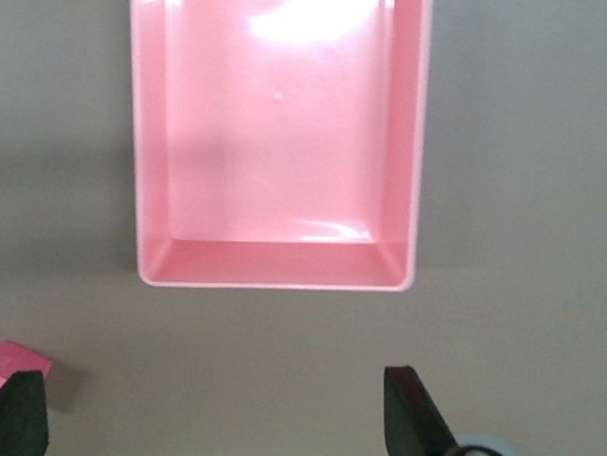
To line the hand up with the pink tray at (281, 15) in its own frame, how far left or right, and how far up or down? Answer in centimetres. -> right: 4.2cm, up: 15.9cm
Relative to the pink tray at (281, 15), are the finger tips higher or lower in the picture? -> lower
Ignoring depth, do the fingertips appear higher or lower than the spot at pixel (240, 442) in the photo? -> higher
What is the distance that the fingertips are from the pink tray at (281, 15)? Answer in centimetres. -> 44.6cm
